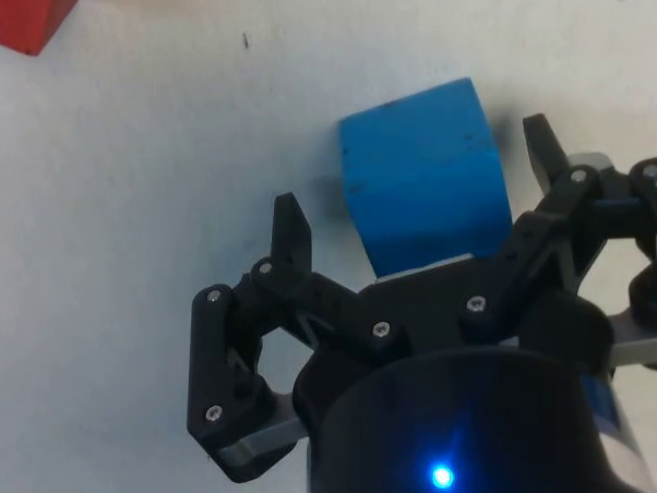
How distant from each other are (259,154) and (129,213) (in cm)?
6.3

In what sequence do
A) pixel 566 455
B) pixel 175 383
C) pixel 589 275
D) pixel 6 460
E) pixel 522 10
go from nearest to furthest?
pixel 566 455, pixel 522 10, pixel 589 275, pixel 175 383, pixel 6 460

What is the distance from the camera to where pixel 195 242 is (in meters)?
0.29

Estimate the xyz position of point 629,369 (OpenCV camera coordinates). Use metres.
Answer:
(0.156, 0.064, 0.345)

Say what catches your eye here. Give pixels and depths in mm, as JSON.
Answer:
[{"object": "red cube", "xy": [18, 12], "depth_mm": 177}, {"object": "blue cube", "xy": [421, 173], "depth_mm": 207}]

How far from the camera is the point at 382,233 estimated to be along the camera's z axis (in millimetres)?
218

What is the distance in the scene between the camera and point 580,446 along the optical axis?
10.5 centimetres

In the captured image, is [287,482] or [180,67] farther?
[287,482]

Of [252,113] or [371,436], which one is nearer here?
[371,436]

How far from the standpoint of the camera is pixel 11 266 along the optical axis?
296 millimetres

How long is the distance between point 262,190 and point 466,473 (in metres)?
0.18

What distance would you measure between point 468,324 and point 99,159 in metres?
0.18

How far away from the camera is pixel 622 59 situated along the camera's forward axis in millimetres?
237

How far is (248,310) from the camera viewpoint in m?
0.18

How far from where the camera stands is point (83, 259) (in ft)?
0.96

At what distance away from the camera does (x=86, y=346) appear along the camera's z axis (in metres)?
0.33

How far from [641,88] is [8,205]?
0.25 metres

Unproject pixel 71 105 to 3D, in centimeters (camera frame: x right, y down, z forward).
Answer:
(-9.4, -5.2, 24.7)
